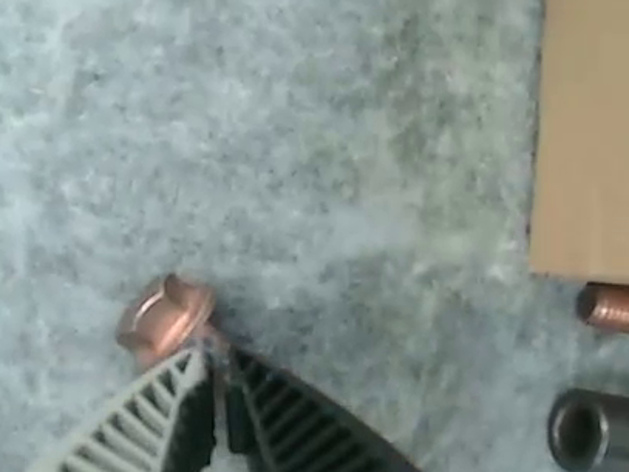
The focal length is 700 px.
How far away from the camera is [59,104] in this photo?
0.13 metres

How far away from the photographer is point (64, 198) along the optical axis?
130 millimetres

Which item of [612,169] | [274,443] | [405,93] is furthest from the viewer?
[405,93]

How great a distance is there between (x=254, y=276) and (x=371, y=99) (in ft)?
0.14

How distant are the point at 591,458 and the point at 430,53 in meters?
0.09

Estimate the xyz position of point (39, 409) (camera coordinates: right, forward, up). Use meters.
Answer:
(-0.051, 0.125, -0.032)

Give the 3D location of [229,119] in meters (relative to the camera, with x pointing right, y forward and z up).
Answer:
(-0.017, 0.138, 0.023)

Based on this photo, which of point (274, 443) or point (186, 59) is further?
point (186, 59)

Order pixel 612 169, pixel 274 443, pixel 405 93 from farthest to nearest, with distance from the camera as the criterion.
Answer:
pixel 405 93, pixel 612 169, pixel 274 443

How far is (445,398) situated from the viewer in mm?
146

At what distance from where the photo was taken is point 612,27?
12.9 centimetres

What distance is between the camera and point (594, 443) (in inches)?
5.67

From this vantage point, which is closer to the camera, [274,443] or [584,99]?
[274,443]

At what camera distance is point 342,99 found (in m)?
0.14

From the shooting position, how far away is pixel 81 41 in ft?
0.44

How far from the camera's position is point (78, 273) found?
0.424 feet

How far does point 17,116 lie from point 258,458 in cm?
7.7

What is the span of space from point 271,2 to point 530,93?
59mm

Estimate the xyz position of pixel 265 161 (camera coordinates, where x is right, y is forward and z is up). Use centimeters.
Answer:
(-1.0, 14.0, 1.5)

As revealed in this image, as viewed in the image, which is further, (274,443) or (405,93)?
(405,93)

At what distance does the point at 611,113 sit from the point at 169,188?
8.2cm

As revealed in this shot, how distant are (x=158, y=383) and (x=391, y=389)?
5.4 cm

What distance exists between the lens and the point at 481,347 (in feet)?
0.49
